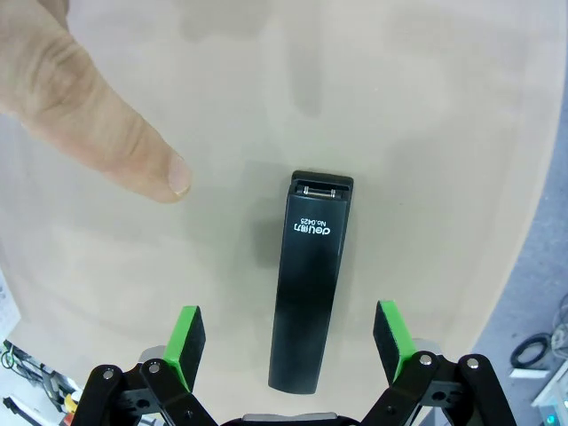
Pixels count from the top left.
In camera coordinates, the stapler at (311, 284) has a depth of 147mm.
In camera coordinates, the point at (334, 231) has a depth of 140mm.
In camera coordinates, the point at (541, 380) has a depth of 1326mm.
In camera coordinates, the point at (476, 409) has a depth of 78mm.
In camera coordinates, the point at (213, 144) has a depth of 173mm.
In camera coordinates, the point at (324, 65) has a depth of 145mm.
